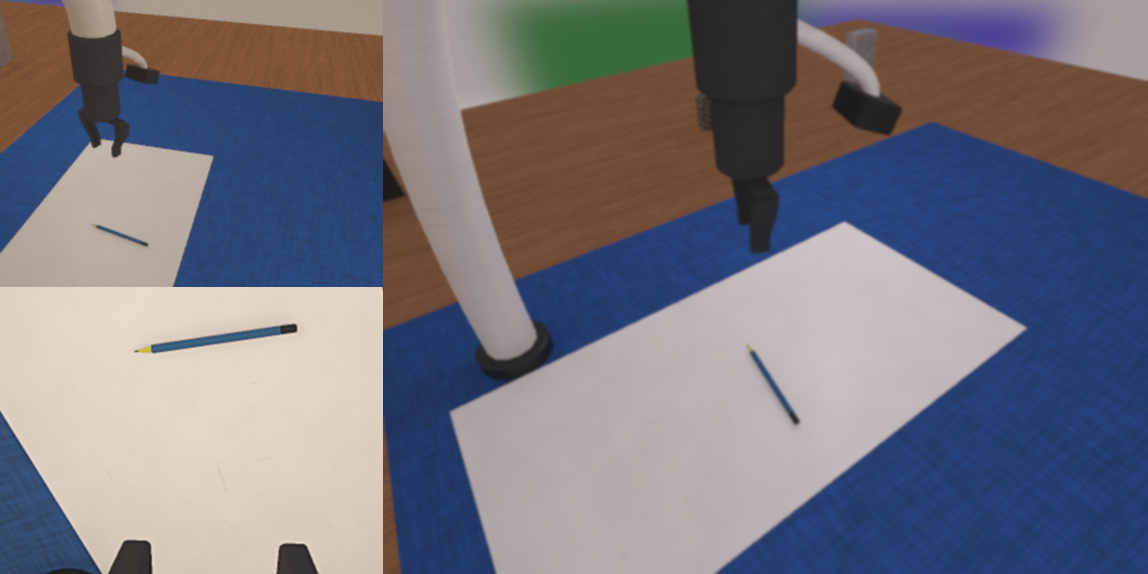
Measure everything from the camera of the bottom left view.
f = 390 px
What is the projected distance from the fingertips to the pen at (220, 339) along the approach direction?
Answer:
Approx. 21.2 cm
How far vertically does the pen at (220, 339) sit from the gripper's forward line, in the gripper's own frame?
Answer:
Up 1.6 cm
